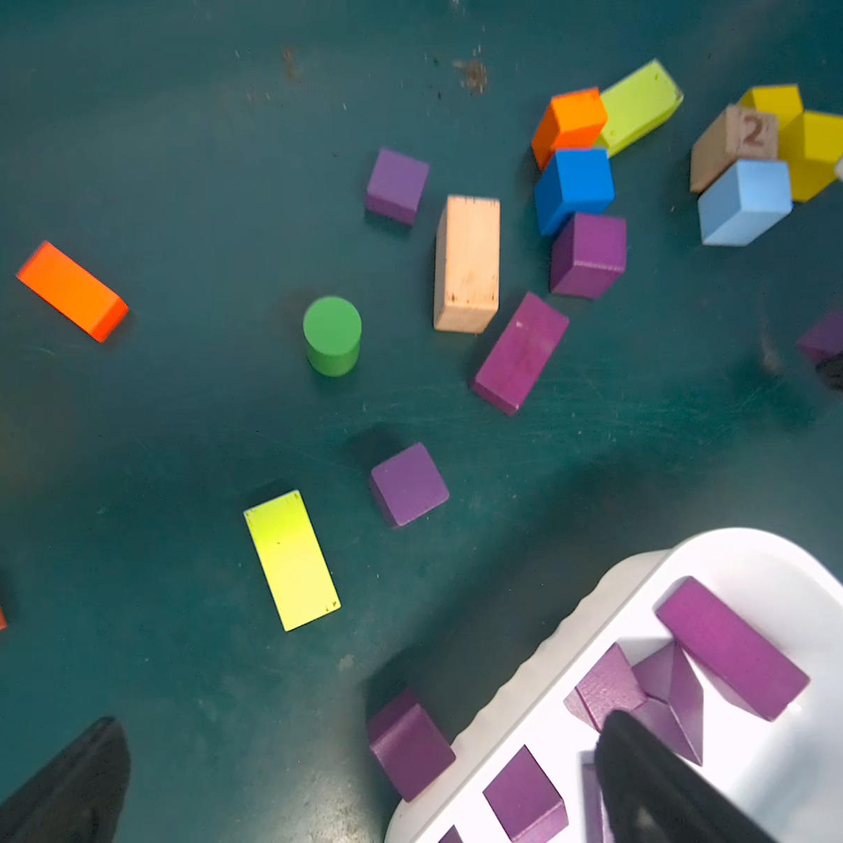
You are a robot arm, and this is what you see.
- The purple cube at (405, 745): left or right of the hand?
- right
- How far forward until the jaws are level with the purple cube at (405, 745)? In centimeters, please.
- approx. 7.3 cm
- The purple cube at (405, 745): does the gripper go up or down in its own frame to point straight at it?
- down
